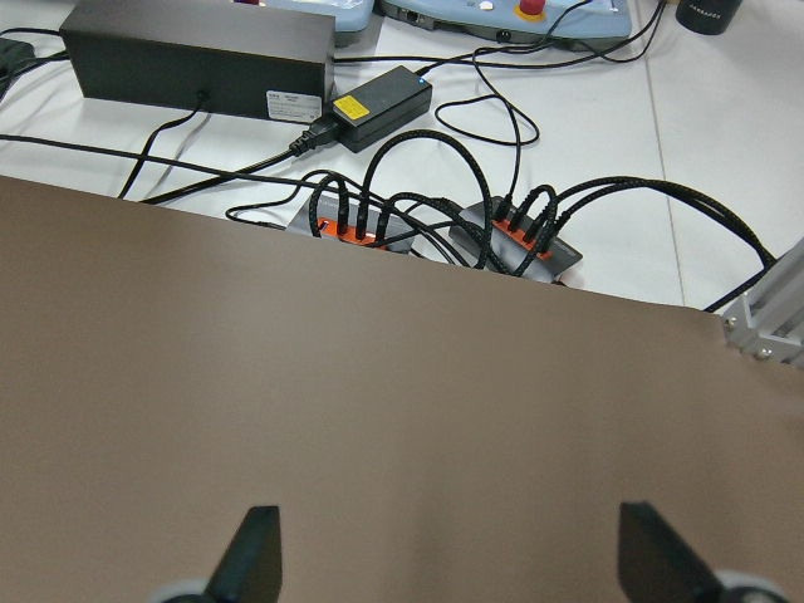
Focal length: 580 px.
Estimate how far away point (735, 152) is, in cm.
60.5
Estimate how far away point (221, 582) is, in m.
0.117
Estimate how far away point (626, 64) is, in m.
0.681
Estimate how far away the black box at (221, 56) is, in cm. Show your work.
Real size ~ 22.0 cm
Edges: (62, 37), (331, 70)
Size in the image = sqrt((331 - 62)**2 + (70 - 37)**2) = 271 px
Depth = focal length * real size / size in the image = 580 * 22.0 / 271 = 47.1 cm
